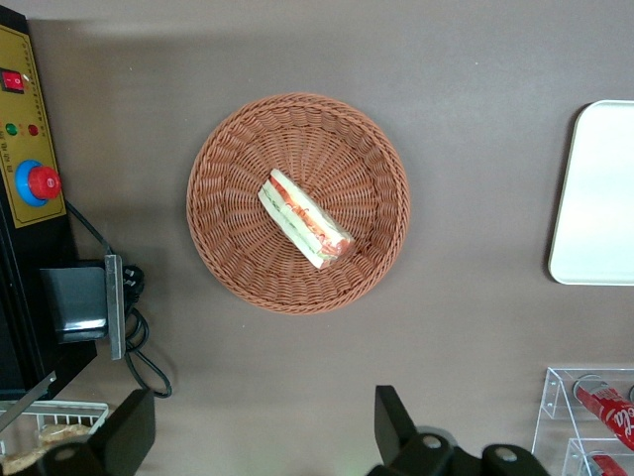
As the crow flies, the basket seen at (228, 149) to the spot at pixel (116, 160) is 173 mm.
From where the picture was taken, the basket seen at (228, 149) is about 506 mm away.
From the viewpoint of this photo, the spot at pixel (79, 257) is 578 mm away.
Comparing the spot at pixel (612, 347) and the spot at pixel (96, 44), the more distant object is the spot at pixel (612, 347).
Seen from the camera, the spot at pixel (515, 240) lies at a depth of 575 mm.
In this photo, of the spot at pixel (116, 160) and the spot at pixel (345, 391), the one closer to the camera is the spot at pixel (116, 160).
